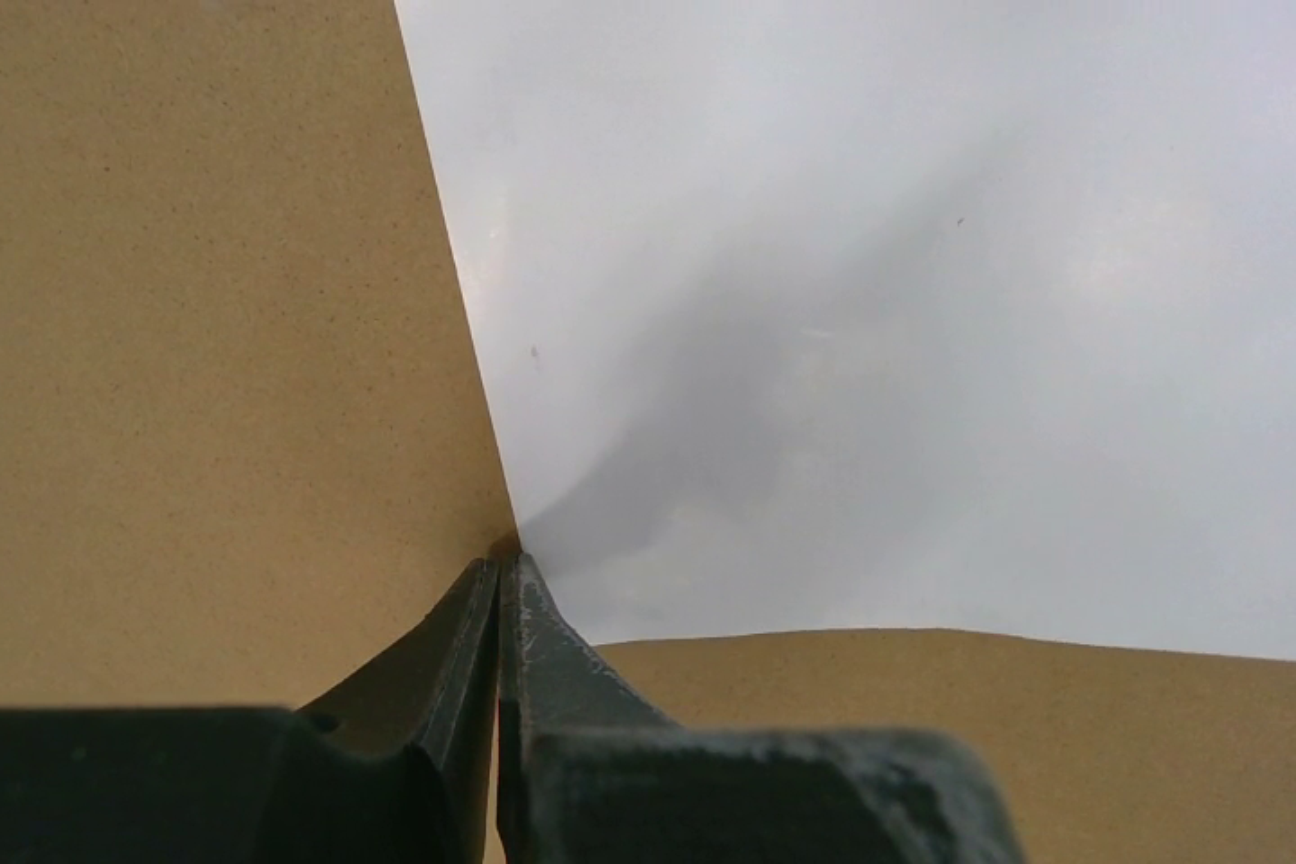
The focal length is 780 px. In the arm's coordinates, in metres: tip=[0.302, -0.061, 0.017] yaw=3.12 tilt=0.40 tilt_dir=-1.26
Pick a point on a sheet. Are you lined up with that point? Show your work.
Sheet: pixel (873, 251)
Going straight down, the gripper lands at: (505, 564)
Gap right in the image: about 0.057 m
Gap up in the image: about 0.063 m
Image right, in the arm's axes = (cos(yaw), sin(yaw)) = (cos(3.12), sin(3.12)) = (-1.000, 0.022)
Image up, in the arm's axes = (-sin(yaw), cos(yaw)) = (-0.022, -1.000)
Move = gap right * image right + gap up * image up = 0.057 * (-1.000, 0.022) + 0.063 * (-0.022, -1.000) = (-0.058, -0.062) m
Target = tip + move = (0.302, -0.061) + (-0.058, -0.062) = (0.244, -0.123) m
Length of the move = sqrt((-0.058)^2 + (-0.062)^2) = 0.085 m
Lined up (within 0.02 m)? 0.085 >= 0.02, so no
